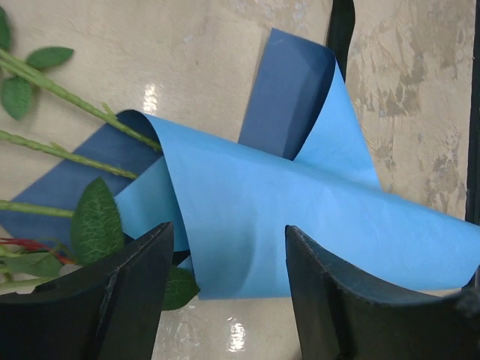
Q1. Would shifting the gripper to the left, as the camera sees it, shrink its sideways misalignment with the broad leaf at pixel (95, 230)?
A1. Yes.

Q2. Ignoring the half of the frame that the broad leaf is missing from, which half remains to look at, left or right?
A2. Left.

